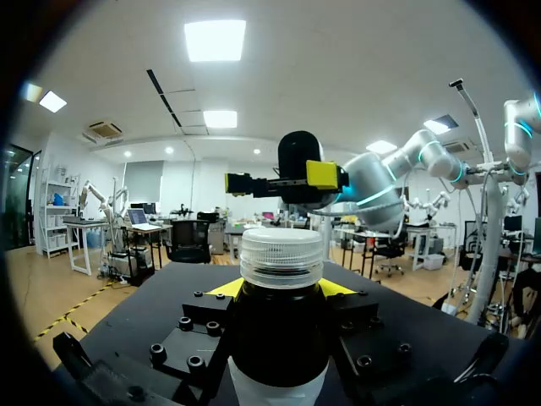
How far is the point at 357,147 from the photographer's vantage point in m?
3.73

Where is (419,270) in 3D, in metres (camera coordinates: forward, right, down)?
(2.660, 2.960, 1.275)

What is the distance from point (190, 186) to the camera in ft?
14.20

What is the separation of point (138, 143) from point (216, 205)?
255.7 cm

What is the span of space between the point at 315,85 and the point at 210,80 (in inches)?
50.56

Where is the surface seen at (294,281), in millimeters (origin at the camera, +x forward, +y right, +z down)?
(76, 8, 33)

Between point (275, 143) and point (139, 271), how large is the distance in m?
3.41

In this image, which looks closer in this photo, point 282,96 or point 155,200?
point 282,96

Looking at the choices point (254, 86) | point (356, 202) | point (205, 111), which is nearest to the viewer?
point (356, 202)

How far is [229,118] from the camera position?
103.09 inches

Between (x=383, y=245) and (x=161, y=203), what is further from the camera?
(x=161, y=203)

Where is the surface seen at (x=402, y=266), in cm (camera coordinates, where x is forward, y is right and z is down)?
(306.9, 277.2, 128.0)

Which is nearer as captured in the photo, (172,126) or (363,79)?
(363,79)

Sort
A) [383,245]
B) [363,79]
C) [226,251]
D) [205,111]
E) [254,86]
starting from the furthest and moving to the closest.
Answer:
1. [226,251]
2. [383,245]
3. [205,111]
4. [254,86]
5. [363,79]

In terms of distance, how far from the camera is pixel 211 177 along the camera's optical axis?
4428 millimetres

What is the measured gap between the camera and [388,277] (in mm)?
2583

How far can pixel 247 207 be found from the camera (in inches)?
179.69

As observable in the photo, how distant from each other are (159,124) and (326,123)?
3.02 m

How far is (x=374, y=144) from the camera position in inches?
131.32

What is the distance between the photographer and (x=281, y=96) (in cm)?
210.6

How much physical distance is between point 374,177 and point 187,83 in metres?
2.32

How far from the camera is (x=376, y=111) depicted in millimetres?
2157

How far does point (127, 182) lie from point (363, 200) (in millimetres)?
5768
